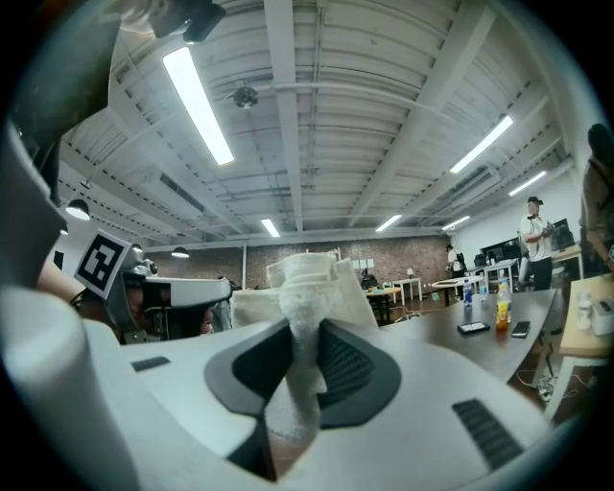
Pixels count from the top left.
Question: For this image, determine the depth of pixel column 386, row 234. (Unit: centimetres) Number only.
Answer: 487.2

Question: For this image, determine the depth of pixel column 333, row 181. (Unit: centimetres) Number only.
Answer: 278.8

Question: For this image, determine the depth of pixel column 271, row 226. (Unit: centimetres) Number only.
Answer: 332.2

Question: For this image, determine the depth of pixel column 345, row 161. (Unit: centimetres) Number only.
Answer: 224.3

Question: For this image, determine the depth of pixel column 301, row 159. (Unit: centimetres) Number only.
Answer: 216.8

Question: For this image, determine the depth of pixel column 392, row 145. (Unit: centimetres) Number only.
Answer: 178.9

